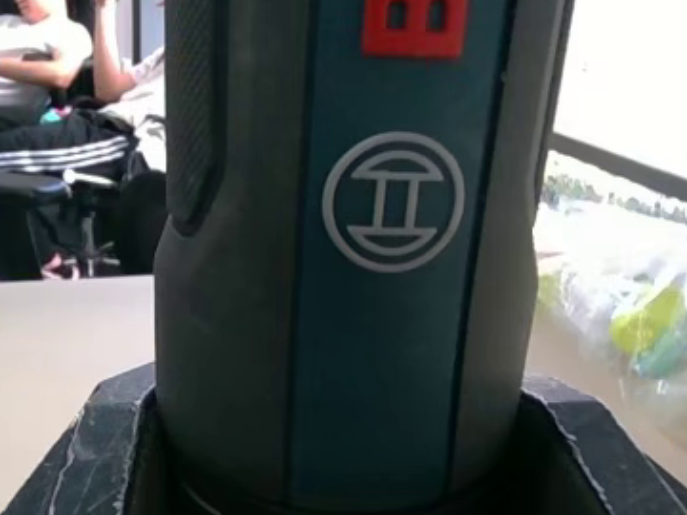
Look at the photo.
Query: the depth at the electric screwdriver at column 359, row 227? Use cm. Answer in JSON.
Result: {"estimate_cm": 6}
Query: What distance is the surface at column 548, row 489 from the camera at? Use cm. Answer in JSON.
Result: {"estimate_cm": 7}
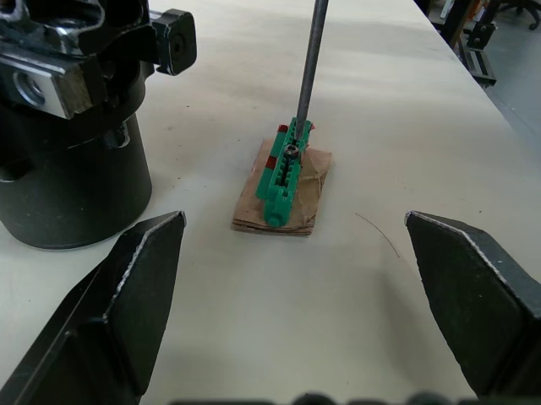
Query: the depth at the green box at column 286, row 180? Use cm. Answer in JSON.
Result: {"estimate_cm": 11}
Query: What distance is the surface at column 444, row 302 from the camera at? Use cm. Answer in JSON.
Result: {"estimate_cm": 8}
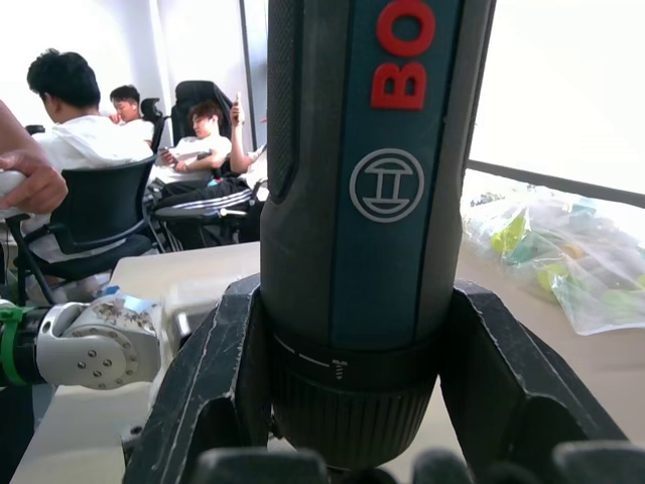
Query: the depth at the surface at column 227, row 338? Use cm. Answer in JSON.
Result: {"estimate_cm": 7}
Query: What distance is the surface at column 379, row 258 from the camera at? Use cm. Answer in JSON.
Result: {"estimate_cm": 6}
